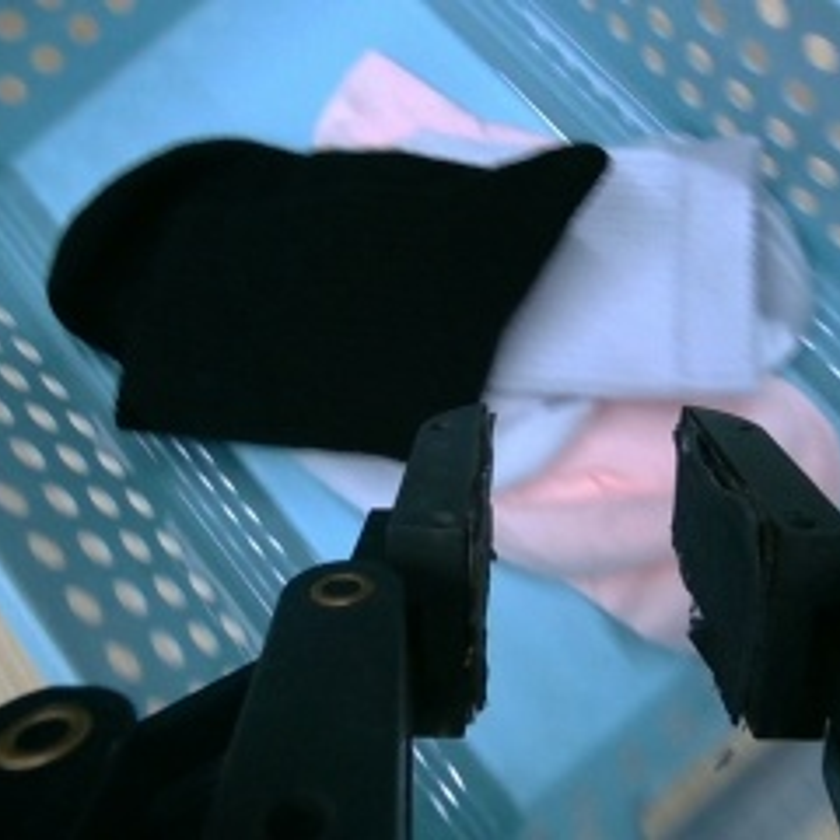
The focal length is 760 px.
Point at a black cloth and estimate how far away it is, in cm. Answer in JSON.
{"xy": [292, 285], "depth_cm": 19.7}
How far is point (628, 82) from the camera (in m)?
0.236
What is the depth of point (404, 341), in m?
0.188
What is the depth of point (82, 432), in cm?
21.7
